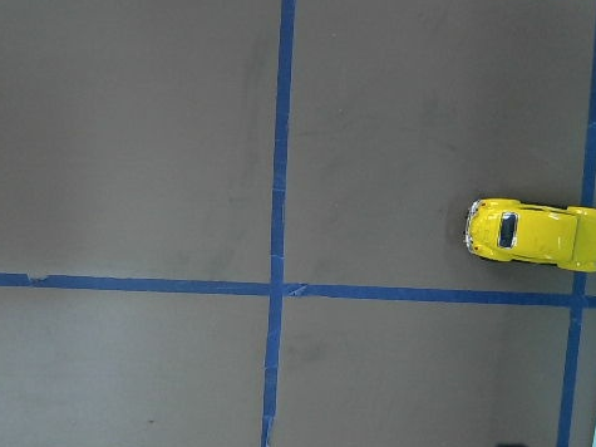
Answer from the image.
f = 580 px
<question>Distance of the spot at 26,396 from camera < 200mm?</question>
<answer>No.</answer>
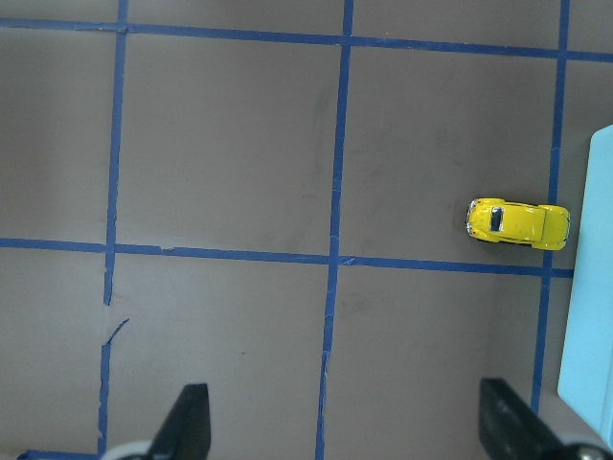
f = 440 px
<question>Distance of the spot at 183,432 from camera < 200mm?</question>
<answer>Yes.</answer>
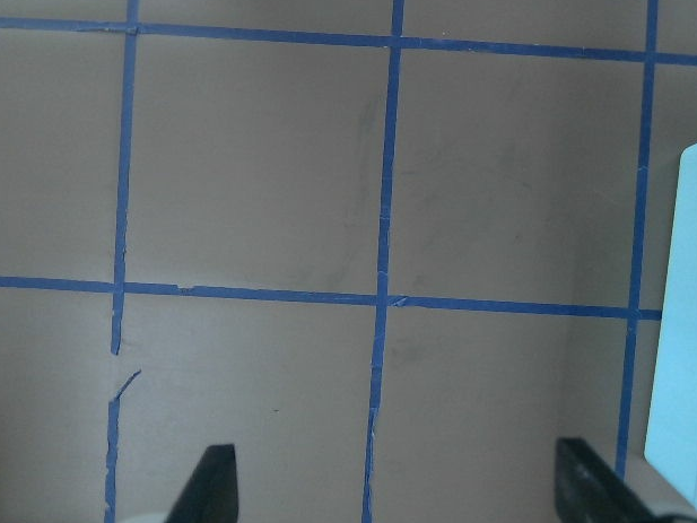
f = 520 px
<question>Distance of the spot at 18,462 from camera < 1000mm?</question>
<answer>Yes.</answer>
